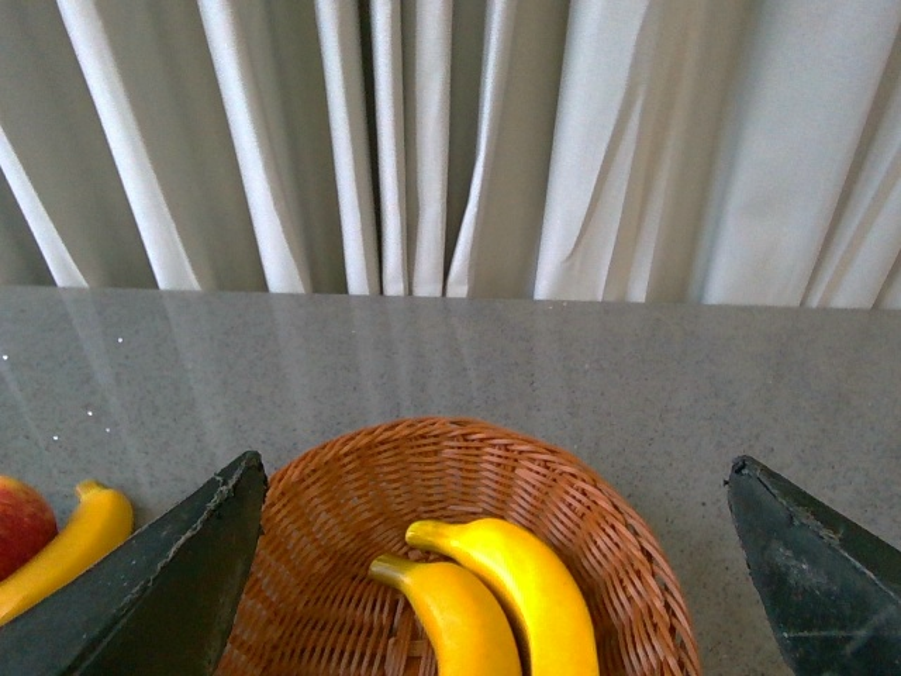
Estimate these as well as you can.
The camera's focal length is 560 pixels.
To reach the red apple at (26, 514), which way would the wicker basket at (342, 503) need to slide across the image, right or left? Answer: left
Is advancing the gripper 10 cm too little to take its fingertips up to the wicker basket at (342, 503)? Yes or no? Answer: yes
